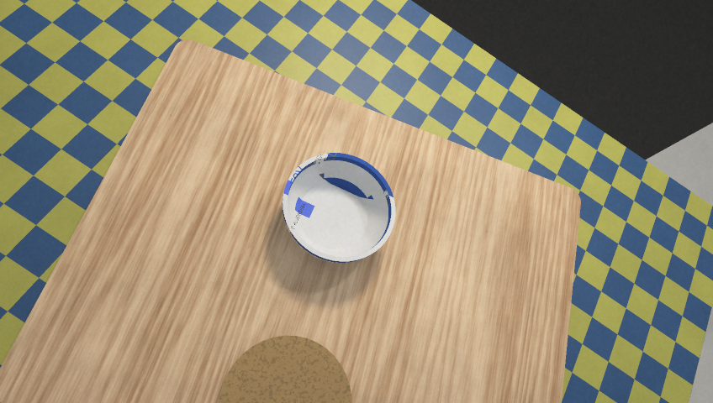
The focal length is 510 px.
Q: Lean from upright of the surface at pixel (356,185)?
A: 42°
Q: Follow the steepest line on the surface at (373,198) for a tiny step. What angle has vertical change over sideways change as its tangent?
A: 55°
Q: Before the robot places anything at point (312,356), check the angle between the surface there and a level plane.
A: 0°
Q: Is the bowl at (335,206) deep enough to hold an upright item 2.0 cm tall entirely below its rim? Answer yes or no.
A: yes
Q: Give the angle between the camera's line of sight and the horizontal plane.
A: 65°
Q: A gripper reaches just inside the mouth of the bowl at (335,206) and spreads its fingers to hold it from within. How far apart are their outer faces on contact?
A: 8.9 cm
